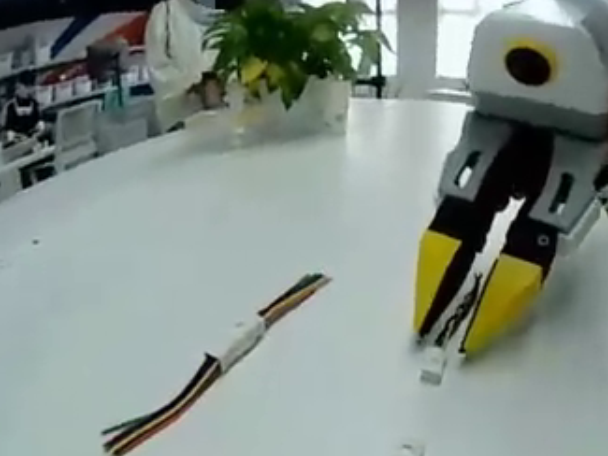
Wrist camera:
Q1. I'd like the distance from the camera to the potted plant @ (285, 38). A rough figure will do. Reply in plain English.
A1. As far as I can tell, the potted plant @ (285, 38) is 71cm from the camera.

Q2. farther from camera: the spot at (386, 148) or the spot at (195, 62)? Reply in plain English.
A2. Of the spot at (386, 148) and the spot at (195, 62), the more distant from the viewpoint is the spot at (195, 62).

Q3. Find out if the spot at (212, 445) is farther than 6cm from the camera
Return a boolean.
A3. True

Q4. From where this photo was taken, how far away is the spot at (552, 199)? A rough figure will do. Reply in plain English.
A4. The distance between the camera and the spot at (552, 199) comes out to 16cm.

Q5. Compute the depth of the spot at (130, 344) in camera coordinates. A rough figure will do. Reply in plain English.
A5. The distance between the lens and the spot at (130, 344) is 20cm.

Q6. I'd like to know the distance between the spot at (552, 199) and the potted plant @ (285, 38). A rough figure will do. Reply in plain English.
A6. The spot at (552, 199) and the potted plant @ (285, 38) are 67cm apart.

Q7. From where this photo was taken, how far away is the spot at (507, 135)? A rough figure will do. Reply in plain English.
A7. From the lens, the spot at (507, 135) is about 19cm away.

